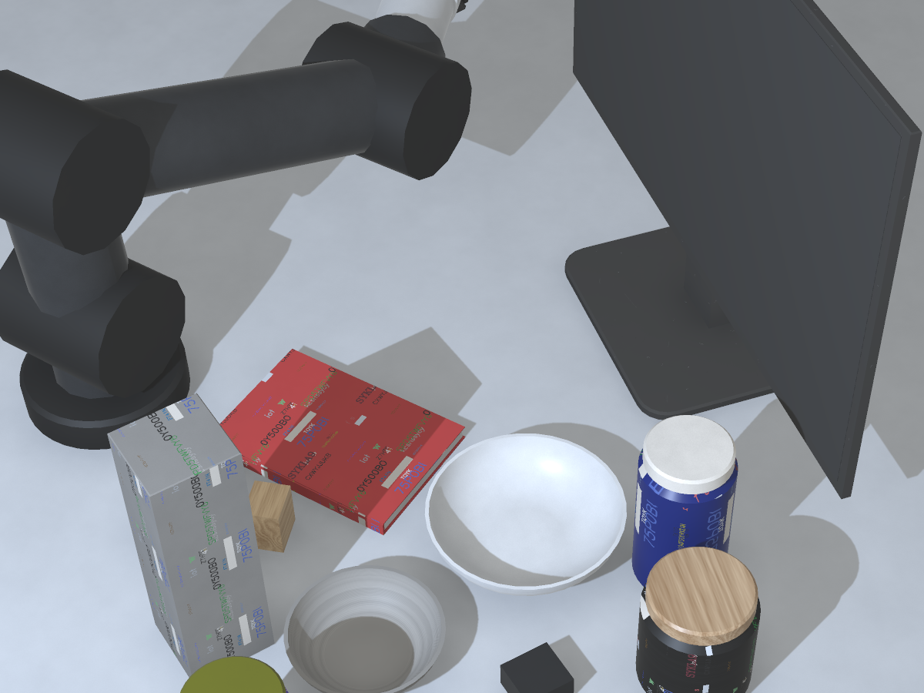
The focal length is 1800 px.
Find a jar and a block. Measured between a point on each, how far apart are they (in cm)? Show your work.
Jar: at (683, 490), depth ≈ 128.8 cm
Block: at (272, 514), depth ≈ 140.0 cm
Gap in the image plane ≈ 30.7 cm
Depth gap = 140.0 − 128.8 = 11.2 cm
Distance = √(gap in the image plane² + depth gap²) = √(30.7² + 11.2²) = 32.7 cm
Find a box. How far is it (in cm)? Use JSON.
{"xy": [193, 533], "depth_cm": 123.2}
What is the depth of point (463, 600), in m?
1.390
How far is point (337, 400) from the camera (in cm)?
152.3
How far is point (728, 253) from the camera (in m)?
1.458
